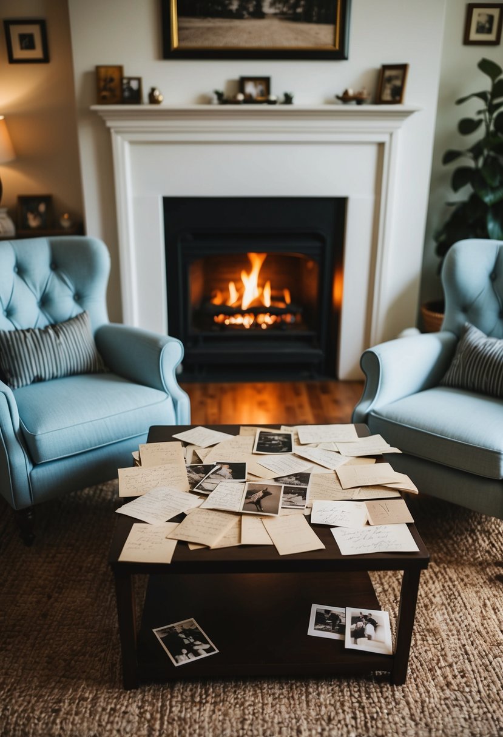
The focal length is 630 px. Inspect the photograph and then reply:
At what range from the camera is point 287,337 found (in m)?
3.65

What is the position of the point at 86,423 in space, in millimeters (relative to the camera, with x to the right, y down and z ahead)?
(-550, 185, 2090)

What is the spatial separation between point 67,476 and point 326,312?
6.31 feet

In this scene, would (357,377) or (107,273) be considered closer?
(107,273)

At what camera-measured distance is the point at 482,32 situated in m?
3.36

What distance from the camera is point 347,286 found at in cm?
344

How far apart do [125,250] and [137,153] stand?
50cm

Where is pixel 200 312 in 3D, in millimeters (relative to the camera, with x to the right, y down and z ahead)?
(-301, -331, 3705)

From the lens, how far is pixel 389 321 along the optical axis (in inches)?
138

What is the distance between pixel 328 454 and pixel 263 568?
533 mm

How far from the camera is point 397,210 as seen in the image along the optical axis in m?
3.32

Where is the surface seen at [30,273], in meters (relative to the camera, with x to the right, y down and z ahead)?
(-0.88, -0.38, 2.51)

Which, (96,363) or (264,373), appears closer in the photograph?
(96,363)

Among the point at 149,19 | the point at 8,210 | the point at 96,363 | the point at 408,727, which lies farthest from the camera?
the point at 8,210

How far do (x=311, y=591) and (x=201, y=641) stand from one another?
35 cm

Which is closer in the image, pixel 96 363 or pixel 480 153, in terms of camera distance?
pixel 96 363

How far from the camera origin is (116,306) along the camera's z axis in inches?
136

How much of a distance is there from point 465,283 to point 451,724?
5.20ft

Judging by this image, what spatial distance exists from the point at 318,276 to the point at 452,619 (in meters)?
2.12

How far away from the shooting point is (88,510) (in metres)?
2.33

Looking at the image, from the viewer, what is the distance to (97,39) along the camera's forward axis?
303cm

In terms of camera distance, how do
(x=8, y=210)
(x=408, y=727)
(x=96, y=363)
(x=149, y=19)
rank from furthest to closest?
(x=8, y=210), (x=149, y=19), (x=96, y=363), (x=408, y=727)

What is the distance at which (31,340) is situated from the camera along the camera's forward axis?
2.32 m
